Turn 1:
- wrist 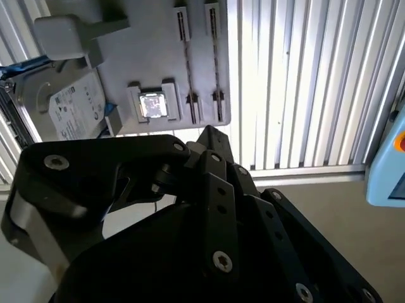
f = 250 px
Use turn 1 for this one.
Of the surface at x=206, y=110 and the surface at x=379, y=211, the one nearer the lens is the surface at x=206, y=110.
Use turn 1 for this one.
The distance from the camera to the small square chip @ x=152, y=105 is 34 centimeters.
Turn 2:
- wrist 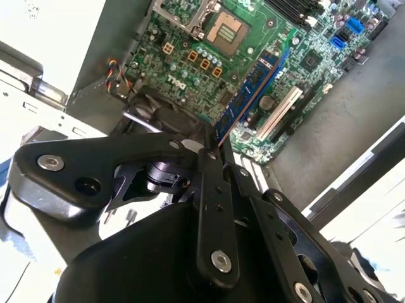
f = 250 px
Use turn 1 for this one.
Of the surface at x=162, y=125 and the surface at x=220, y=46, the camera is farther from the surface at x=162, y=125.
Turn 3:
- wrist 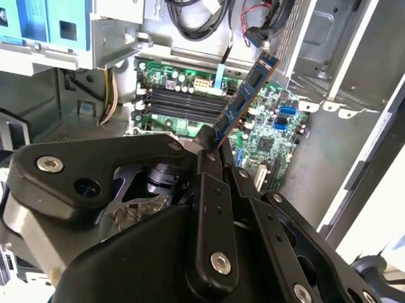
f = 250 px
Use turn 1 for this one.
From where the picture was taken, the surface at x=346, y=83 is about 34 centimeters away.
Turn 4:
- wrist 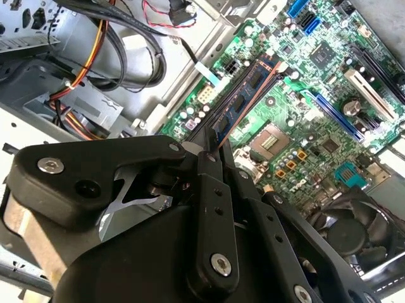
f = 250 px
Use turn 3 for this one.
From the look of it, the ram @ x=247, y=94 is 14 centimeters from the camera.
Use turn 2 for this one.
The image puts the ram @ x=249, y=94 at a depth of 14 centimeters.
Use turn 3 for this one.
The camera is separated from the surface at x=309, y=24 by 31 centimeters.
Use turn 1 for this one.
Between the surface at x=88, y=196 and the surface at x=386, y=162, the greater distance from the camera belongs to the surface at x=386, y=162.
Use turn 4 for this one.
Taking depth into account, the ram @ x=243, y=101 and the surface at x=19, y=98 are 20 centimeters apart.
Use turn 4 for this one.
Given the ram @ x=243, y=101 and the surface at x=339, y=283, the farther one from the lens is the ram @ x=243, y=101.
